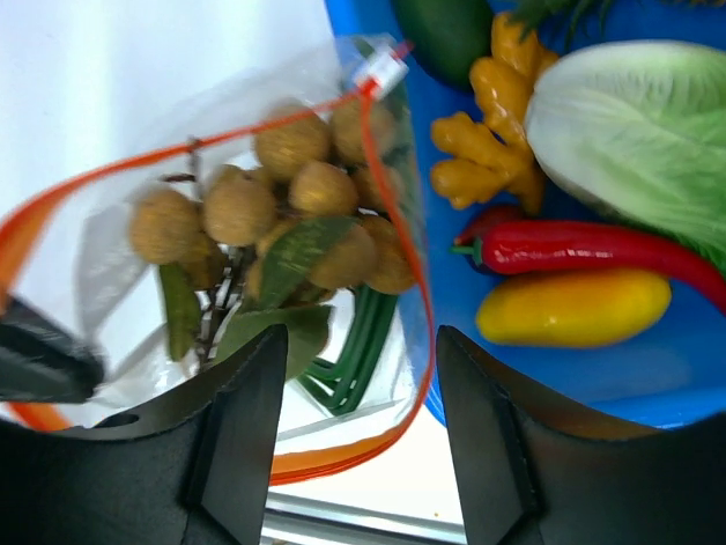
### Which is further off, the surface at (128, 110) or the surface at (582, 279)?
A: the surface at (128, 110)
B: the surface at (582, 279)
A

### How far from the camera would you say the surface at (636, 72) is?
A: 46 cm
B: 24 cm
B

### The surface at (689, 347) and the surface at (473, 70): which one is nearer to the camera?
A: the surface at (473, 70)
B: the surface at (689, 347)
B

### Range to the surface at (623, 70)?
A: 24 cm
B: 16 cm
A

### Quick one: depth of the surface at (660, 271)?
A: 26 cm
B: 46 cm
A

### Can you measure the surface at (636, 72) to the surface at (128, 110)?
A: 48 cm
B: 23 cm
A

